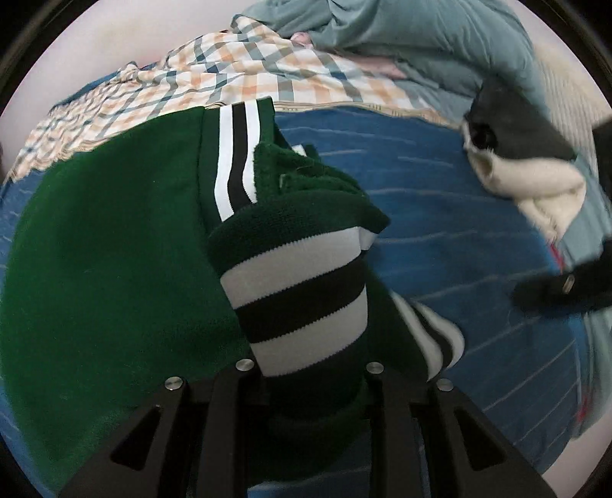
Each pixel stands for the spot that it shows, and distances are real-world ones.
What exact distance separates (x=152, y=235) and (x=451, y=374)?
29.5 centimetres

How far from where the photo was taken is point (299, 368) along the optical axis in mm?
80

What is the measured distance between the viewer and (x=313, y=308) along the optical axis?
0.079 m

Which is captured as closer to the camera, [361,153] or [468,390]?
[468,390]

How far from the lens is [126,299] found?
0.482 ft

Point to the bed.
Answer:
(440, 230)

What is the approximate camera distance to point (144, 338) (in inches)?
5.52

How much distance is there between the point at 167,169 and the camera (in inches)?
7.26

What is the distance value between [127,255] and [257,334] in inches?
6.49

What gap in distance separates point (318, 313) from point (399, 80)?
538mm

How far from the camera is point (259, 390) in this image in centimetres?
7.9

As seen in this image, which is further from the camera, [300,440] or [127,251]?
[127,251]

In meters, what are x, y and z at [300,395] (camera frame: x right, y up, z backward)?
(-0.004, -0.051, -0.079)

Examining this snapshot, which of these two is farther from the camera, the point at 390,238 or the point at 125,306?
the point at 390,238

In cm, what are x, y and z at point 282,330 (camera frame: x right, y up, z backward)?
(-1.0, -2.4, -7.9)

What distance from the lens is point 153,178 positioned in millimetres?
179

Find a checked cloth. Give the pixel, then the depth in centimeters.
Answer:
(229,69), 34.4 centimeters

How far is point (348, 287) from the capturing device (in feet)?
0.281

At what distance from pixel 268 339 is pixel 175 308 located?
0.114 meters

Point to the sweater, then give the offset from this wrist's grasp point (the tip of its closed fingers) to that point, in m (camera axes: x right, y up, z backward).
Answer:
(115, 268), offset (-0.169, 0.030, -0.020)
